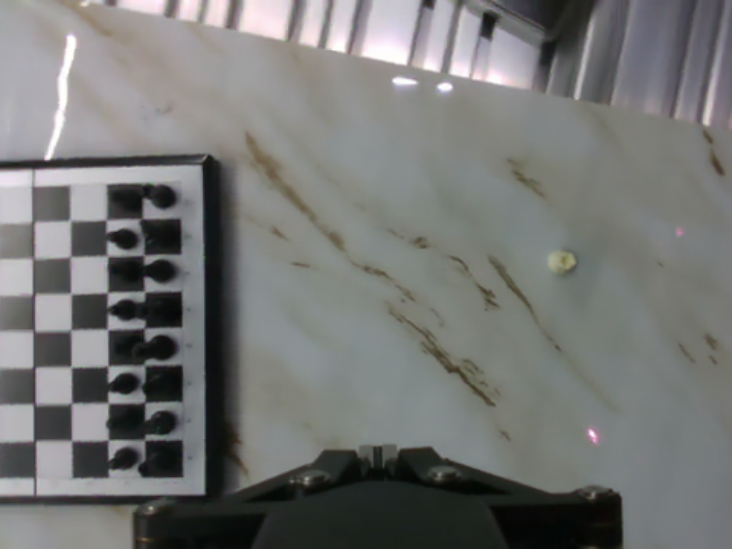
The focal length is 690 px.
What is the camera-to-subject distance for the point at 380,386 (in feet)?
1.408

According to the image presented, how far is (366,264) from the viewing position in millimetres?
433

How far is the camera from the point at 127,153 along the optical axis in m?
0.446

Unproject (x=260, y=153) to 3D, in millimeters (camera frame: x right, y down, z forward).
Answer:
(-67, -77, 440)

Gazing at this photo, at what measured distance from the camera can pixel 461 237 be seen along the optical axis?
1.407 ft

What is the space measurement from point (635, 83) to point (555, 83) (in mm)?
49

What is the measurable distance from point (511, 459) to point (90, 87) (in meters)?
0.354

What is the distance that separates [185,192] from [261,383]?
0.127 meters

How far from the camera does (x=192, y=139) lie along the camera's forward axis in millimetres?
443

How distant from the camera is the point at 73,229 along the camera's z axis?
432mm

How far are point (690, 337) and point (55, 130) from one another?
0.419 m

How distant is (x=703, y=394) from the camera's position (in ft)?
1.359

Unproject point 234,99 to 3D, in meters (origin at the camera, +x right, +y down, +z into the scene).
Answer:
(-0.084, -0.111, 0.442)

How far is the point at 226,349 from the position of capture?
437 millimetres

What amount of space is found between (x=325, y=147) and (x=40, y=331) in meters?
0.209

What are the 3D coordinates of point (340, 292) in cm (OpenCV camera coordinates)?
(-1.6, 1.1, 43.3)

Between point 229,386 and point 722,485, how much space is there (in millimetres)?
307

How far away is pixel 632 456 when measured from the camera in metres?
0.416
